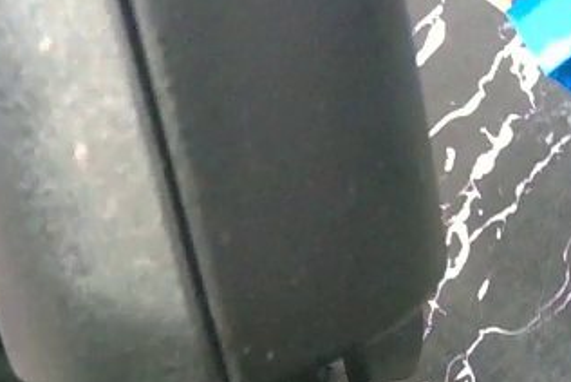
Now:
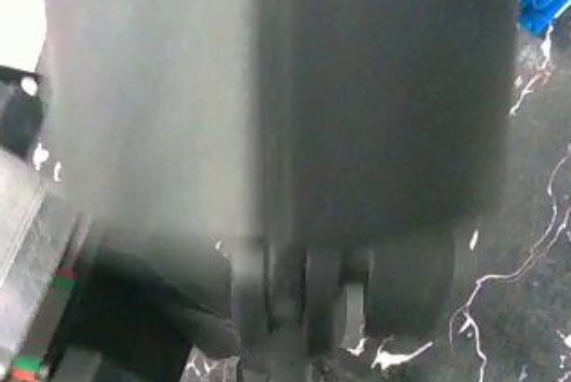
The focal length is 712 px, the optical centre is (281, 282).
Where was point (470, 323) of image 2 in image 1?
[468, 372]
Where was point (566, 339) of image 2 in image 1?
out of view
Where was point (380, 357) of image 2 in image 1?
out of view
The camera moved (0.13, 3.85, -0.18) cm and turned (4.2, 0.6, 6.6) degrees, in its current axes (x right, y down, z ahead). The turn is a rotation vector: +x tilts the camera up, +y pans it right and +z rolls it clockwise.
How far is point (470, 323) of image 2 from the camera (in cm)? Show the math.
Same point in image 1: (468, 372)
Lens distortion: small
Corrected for the turn = (468, 372) rotated by (-4.2, -0.6, -6.6) degrees = (474, 403)
Shift in y = 403 - 323 = 80 px
Pixels from centre = 403 - 282 = 121 px
Depth = (focal length × move down - pixels from centre × move ahead) / shift = (712 × 3.85 - 121 × (-0.18)) / 80 = (2741.2 - (-21.78)) / 80 = 2762.98 / 80 = 34.5 cm
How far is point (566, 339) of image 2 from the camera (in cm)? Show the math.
Same point in image 1: out of view, so can't triangulate
Depth by eye ≈ 31.5 cm
